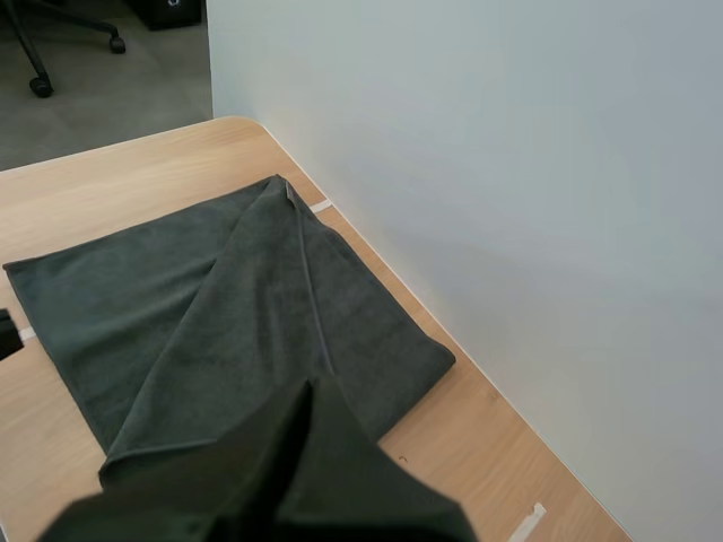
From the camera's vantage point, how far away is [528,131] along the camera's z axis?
35.2 cm

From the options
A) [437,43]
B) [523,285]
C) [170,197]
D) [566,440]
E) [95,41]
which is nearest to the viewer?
[437,43]

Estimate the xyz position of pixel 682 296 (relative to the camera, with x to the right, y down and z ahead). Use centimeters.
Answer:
(23.2, 1.6, 31.7)

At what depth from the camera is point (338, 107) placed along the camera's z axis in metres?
0.523

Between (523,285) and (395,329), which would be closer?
(523,285)

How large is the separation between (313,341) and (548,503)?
303mm

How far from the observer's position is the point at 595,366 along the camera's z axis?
0.402 meters

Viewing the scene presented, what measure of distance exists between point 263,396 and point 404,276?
0.233 meters

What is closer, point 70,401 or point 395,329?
point 70,401

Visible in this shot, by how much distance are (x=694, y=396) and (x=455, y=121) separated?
30.4cm

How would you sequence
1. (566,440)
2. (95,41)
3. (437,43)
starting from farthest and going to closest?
(95,41)
(566,440)
(437,43)

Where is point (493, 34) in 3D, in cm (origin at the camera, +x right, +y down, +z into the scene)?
(9.9, -18.8, 33.9)

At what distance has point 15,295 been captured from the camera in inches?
17.14

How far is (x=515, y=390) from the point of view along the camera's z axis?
0.498m

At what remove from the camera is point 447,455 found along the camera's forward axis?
45.8 cm

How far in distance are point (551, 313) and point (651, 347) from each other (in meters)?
0.086

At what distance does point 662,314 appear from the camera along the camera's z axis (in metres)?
0.334

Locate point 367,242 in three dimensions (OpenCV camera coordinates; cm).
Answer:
(0.2, -4.5, 59.6)

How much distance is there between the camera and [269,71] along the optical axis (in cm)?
60.0

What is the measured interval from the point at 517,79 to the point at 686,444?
0.334 m

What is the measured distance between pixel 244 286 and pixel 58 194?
252 mm

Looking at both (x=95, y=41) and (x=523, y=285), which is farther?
(x=95, y=41)

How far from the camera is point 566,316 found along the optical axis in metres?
0.403
